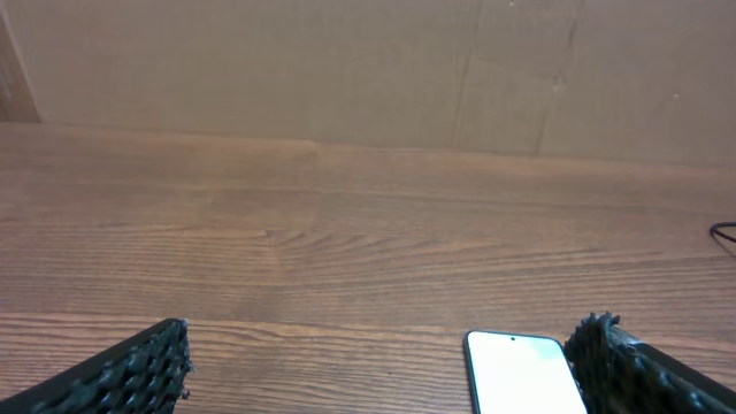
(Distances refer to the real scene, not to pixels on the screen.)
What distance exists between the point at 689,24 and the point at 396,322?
2.010ft

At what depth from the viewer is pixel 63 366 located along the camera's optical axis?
0.253 meters

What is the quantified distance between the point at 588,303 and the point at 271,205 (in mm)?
343

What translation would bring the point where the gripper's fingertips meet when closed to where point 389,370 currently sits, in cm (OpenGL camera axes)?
(1.6, -8.4, -17.3)

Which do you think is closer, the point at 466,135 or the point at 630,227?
the point at 630,227

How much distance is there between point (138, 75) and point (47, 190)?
0.715ft

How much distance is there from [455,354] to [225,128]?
1.625 ft

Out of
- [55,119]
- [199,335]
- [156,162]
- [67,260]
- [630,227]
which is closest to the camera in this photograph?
[199,335]

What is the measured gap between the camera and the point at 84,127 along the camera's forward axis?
0.590 m

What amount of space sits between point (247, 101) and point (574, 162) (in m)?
0.536

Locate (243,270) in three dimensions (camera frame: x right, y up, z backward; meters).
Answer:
(-0.116, -0.058, -0.344)

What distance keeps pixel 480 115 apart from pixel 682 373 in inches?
22.52

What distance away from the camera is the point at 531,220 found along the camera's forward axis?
0.453m

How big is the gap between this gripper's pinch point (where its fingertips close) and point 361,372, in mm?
191

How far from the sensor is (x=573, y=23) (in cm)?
53.1

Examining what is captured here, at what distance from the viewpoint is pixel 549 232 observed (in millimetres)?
434

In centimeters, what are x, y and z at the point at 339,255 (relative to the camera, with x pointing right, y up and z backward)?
(-2.9, -4.8, -37.3)

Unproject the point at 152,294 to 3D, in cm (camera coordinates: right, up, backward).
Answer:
(-18.3, -7.4, -31.3)

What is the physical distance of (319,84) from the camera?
1.863ft

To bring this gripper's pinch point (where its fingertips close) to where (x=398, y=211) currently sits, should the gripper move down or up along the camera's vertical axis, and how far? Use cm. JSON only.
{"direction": "up", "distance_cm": 3.0}

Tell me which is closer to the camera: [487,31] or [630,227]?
[630,227]

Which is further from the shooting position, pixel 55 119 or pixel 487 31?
pixel 55 119

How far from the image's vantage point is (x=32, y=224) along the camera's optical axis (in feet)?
1.245

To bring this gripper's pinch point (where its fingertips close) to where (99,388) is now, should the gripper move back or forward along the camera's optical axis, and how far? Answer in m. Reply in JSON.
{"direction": "back", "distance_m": 0.035}

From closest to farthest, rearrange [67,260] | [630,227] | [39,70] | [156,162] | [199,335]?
[199,335] < [67,260] < [630,227] < [156,162] < [39,70]

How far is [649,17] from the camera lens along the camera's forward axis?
1.734 feet

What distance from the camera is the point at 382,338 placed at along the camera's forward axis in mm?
292
